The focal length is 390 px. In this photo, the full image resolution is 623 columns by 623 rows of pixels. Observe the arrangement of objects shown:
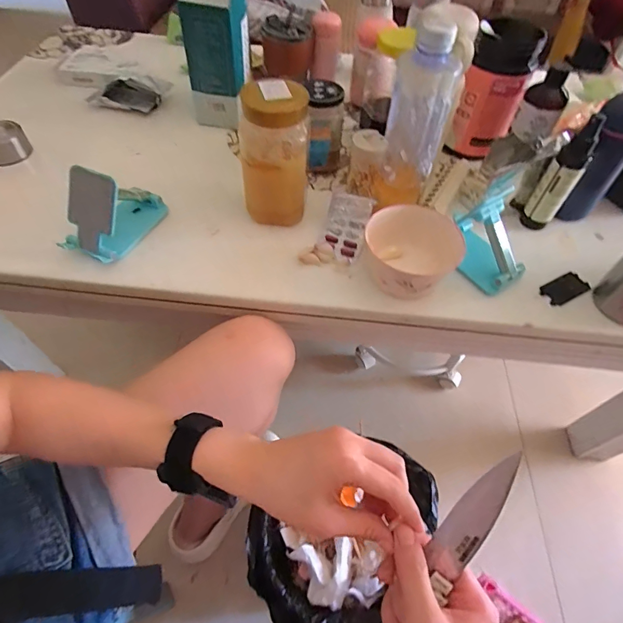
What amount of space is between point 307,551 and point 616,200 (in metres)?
0.654

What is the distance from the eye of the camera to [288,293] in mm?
467

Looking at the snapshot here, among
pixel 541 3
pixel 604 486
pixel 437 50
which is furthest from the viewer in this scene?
pixel 541 3

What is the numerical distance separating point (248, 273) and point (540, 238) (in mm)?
404

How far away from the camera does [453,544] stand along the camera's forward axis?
272 millimetres

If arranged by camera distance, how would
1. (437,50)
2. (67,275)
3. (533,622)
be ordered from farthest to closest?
(533,622), (67,275), (437,50)

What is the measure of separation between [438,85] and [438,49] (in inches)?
1.16

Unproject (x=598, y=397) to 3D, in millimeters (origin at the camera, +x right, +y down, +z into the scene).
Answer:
(630, 190, 864)

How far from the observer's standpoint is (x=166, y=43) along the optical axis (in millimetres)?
827

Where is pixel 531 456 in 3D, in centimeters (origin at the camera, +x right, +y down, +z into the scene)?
(47.0, 30.9, 84.2)

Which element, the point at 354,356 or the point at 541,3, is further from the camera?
the point at 541,3

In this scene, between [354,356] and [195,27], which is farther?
[354,356]

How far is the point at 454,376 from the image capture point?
2.996 feet

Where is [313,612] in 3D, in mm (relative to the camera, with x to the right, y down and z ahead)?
(2, 360, 472)

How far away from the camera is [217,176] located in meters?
0.585

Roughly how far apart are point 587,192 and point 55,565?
73.0 cm

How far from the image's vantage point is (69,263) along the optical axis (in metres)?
0.466

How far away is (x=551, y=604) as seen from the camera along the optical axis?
708 millimetres

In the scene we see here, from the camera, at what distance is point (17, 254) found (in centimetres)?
47.3

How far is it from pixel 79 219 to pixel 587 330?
1.969ft

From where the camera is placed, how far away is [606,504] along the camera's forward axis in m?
0.806

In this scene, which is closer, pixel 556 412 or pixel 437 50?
pixel 437 50

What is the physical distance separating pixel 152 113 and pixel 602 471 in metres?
1.137
